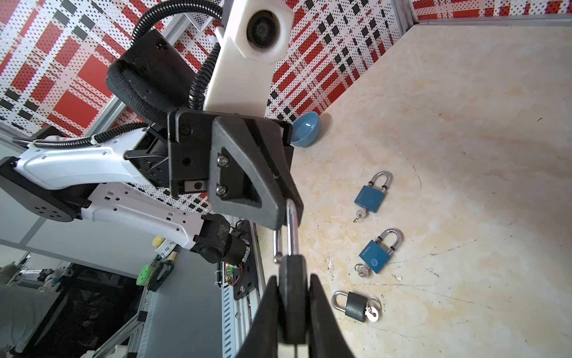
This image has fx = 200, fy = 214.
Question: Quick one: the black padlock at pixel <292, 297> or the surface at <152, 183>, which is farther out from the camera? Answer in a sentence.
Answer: I'd go with the surface at <152, 183>.

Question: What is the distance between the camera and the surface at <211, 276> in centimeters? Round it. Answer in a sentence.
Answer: I'd estimate 58 cm.

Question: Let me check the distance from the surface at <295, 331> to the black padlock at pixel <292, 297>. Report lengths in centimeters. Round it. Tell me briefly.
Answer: ~1 cm

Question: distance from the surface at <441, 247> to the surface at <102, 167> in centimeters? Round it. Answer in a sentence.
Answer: My estimate is 47 cm.

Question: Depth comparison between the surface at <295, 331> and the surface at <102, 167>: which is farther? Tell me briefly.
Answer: Probably the surface at <102, 167>.

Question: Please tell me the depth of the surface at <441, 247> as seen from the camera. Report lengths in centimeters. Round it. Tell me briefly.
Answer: Estimated at 28 cm.

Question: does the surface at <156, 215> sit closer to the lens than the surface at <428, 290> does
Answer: No.

